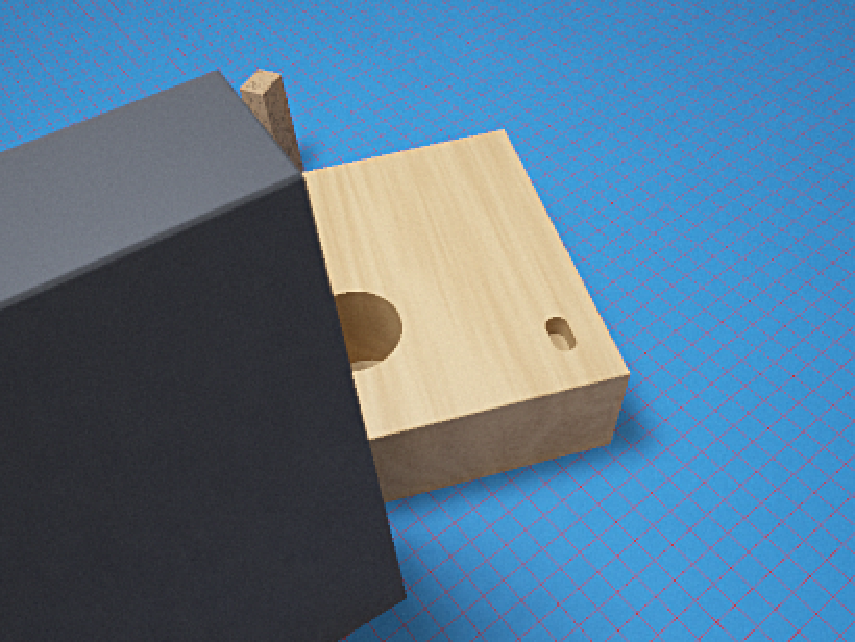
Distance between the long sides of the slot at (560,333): 0.4 inches
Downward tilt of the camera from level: 51 deg
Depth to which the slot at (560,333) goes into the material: 0.5 inches
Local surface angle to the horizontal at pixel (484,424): 90 deg
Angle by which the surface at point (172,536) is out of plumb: 0 deg
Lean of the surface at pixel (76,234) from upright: 90 deg
